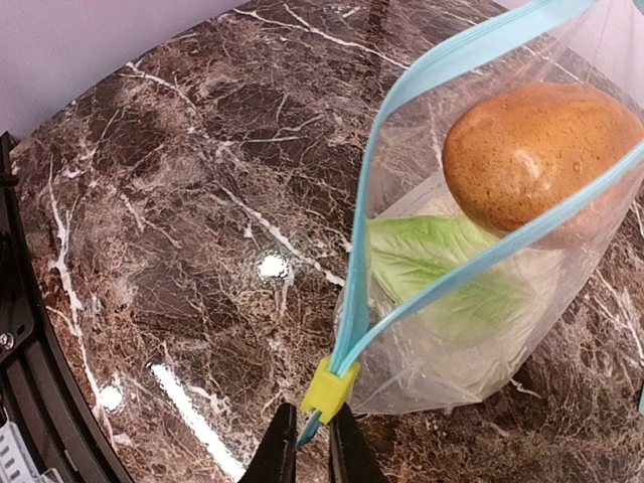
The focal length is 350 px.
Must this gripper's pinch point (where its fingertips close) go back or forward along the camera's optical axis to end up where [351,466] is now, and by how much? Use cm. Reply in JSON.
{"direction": "back", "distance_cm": 3.2}

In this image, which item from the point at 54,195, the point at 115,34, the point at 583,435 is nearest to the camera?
the point at 583,435

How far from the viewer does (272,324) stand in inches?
8.46

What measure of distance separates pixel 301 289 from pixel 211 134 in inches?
6.41

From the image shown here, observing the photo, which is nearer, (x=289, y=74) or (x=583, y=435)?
(x=583, y=435)

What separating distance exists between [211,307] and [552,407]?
247 millimetres

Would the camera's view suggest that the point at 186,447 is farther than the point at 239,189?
No

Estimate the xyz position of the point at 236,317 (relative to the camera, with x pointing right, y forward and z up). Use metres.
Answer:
(-0.049, 0.217, -0.049)

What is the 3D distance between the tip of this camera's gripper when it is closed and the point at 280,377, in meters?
0.113

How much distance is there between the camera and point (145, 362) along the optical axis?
204 millimetres

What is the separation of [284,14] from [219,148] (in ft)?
0.781

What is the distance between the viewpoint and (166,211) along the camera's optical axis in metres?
0.254

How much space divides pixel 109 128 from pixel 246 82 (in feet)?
0.493

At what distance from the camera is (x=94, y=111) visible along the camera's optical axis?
31.6 cm

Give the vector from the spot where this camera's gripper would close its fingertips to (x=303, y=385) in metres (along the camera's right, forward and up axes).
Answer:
(-0.006, 0.104, -0.035)

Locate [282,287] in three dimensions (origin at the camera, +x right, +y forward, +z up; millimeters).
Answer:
(-20, 226, -30)

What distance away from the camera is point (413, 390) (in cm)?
18.9

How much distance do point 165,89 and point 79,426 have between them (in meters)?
0.325

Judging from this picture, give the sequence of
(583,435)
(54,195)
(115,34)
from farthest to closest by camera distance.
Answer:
(115,34) → (54,195) → (583,435)

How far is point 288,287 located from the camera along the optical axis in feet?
0.739

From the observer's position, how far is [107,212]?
256mm

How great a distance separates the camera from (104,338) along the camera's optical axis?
0.691 feet

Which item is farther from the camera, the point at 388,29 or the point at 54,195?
the point at 388,29

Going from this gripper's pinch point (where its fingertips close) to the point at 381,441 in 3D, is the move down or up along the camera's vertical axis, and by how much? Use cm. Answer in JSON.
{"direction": "down", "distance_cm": 6.8}

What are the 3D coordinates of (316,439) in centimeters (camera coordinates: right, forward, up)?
(0.2, 18.5, -11.8)

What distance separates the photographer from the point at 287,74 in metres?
0.318

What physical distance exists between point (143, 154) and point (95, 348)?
173 millimetres
